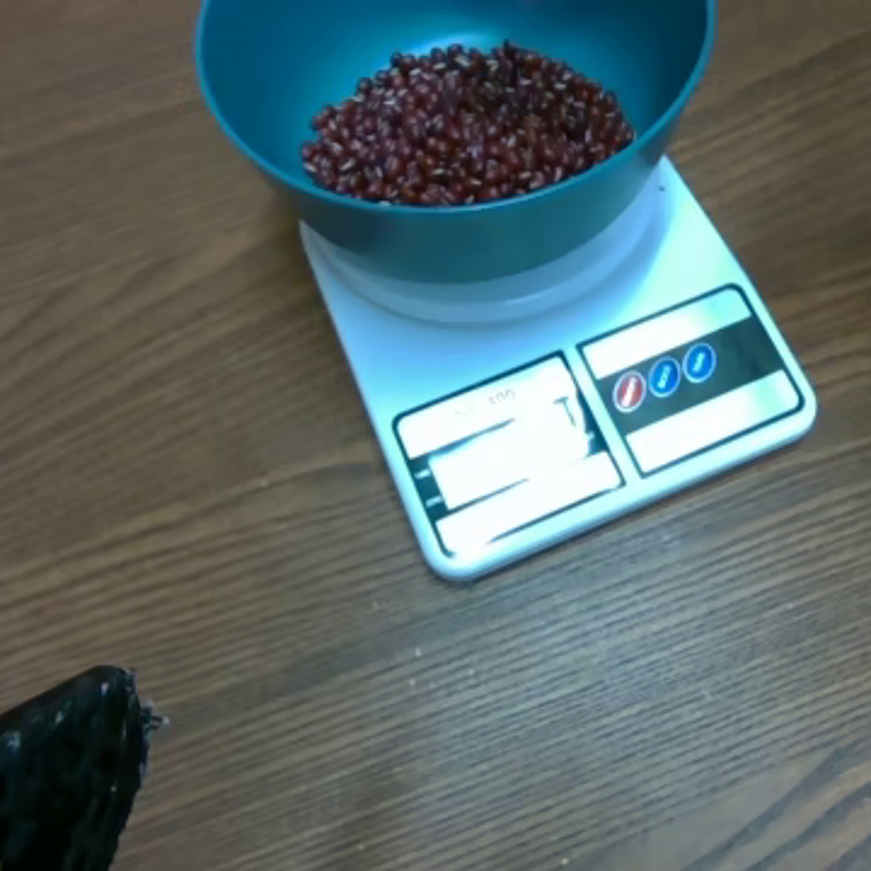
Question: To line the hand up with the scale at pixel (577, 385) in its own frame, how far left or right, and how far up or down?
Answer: right 0.7 inches, down 1.5 inches

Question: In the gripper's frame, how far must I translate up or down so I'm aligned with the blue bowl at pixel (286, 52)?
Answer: up 2.9 inches

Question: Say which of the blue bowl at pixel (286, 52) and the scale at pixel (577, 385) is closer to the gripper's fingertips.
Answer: the scale

